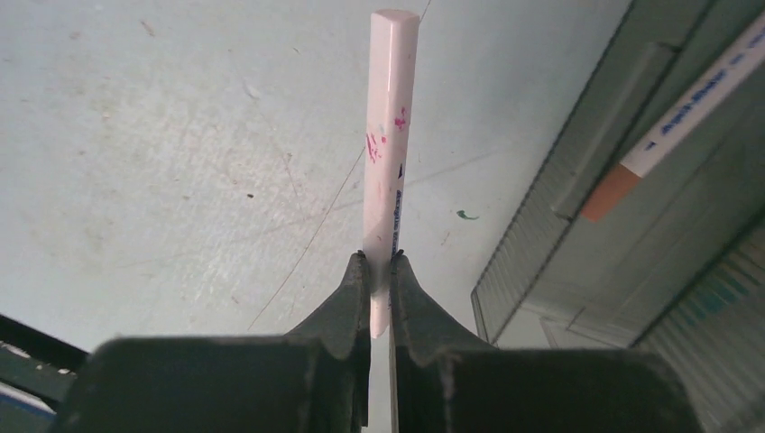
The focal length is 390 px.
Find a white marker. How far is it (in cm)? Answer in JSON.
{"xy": [394, 23], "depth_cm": 9.2}
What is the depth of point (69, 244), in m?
0.25
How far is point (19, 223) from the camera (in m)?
0.24
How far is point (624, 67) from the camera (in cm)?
14.9
